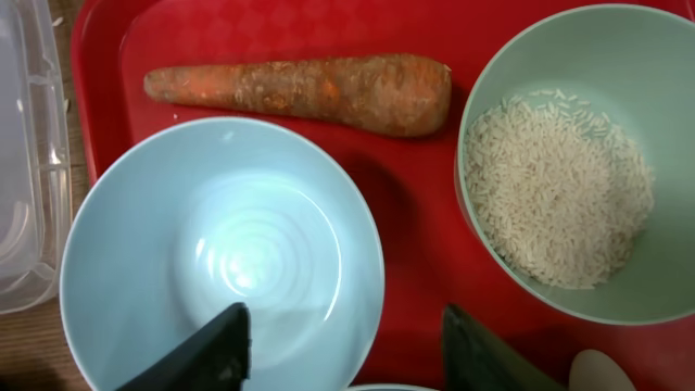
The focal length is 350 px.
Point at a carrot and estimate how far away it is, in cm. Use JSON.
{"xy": [382, 93], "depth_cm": 14.6}
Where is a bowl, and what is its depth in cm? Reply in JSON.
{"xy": [223, 221], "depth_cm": 17.5}
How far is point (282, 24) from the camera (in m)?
0.185
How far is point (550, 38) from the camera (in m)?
0.141
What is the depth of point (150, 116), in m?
0.182
